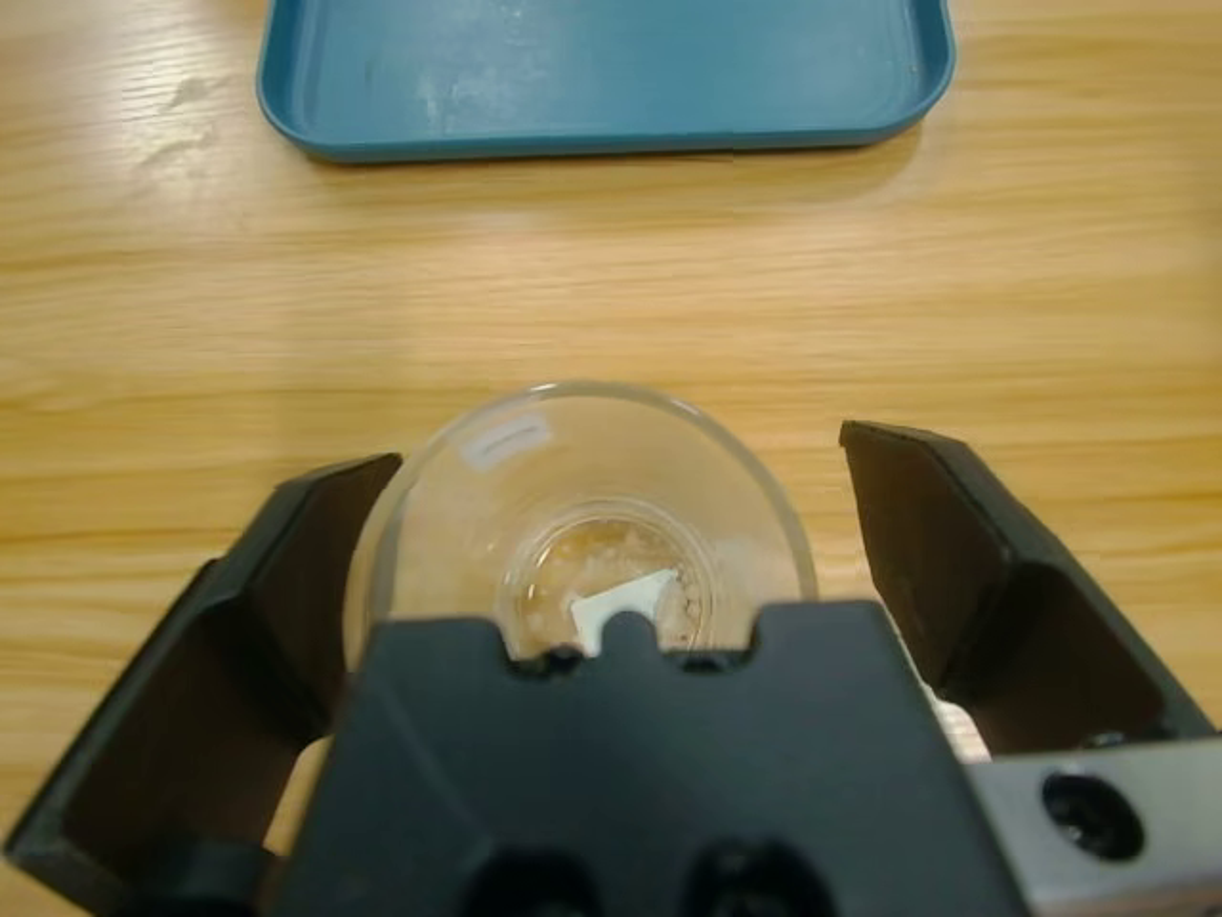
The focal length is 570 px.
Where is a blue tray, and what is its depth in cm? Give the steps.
Location: (367, 81)
Endpoints: (258, 81), (948, 81)
Size in the image = 948 - 258 = 690 px
Physical size ≈ 23.5 cm
Depth = focal length * physical size / size in the image = 570 * 23.5 / 690 = 19.4 cm
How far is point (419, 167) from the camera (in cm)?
19.7
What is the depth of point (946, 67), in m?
0.183
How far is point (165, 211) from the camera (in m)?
0.198
